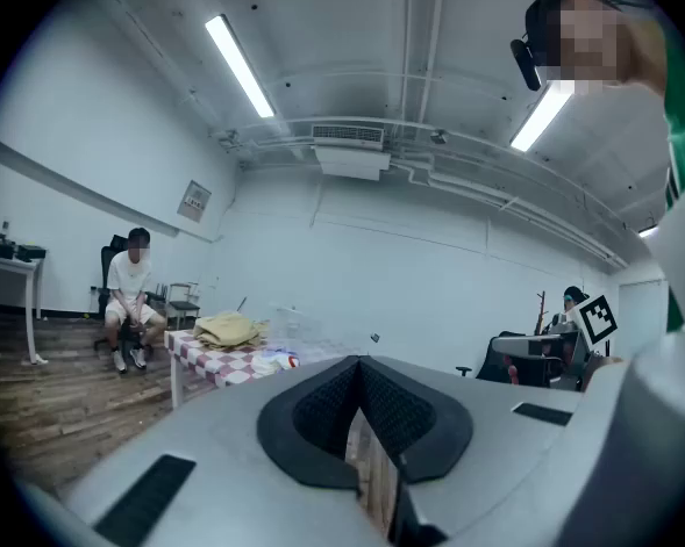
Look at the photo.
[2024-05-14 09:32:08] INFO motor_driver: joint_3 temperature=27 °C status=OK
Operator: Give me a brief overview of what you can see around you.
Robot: You are in a pale-walled room with a wooden-looking floor, bright strip lights and exposed pipes along the ceiling. A table with a checked cover holds some crumpled fabric, and a person in white clothes sits on a chair to the left. More furniture is on the right, and another person is close by at the upper right.
Operator: What depth does the camera see the point at <377, 263> at? Report lengths in cm. Number only.
Robot: 232
Operator: Can you tell if the yellow garment at pixel <232, 330> is more than 140 centimeters away from the camera?
Robot: No.
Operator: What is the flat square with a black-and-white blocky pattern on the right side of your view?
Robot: It is a printed visual marker, the kind cameras use for tracking.
Operator: Is the point at <204, 330> or the point at <509, 267> the nearer one?
Robot: point at <204, 330>
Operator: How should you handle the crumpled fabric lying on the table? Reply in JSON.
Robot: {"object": "crumpled fabric", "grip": "pinch a raised fold gently", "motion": "lift slowly straight up", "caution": "avoid catching the tablecloth underneath"}
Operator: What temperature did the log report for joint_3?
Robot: 27 °C
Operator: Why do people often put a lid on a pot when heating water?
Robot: A lid traps heat and steam, so the water boils sooner and uses less energy.
